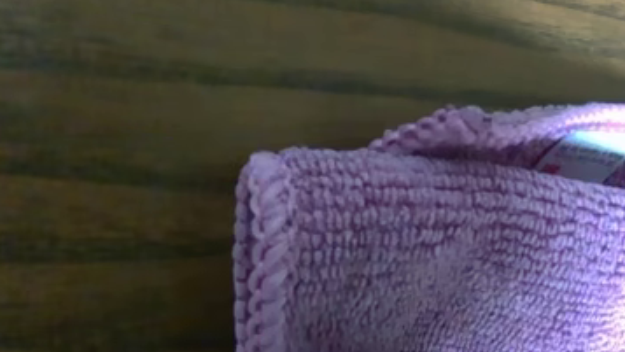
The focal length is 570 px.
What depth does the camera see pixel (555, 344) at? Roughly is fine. 10cm
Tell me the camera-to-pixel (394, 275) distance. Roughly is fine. 8cm
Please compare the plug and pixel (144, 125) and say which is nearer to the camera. can't see any plug
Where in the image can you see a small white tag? (592, 158)
